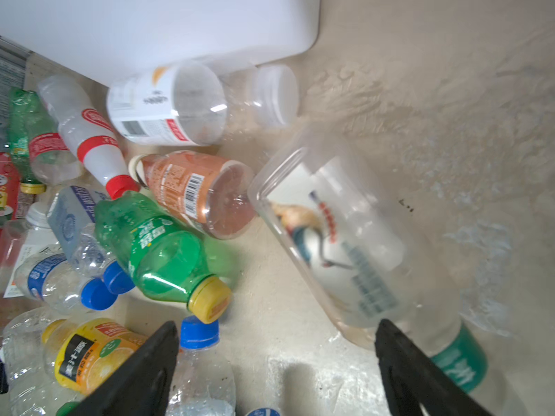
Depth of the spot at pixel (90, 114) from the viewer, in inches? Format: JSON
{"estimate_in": 11.8}
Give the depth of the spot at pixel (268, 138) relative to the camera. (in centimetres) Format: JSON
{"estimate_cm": 21.3}
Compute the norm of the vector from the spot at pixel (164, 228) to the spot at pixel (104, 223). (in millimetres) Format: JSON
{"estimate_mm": 70}
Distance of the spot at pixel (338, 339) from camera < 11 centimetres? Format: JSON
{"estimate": false}
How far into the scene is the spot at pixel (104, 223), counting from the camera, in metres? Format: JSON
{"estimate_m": 0.218}
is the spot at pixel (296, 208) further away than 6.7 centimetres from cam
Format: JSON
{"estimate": true}
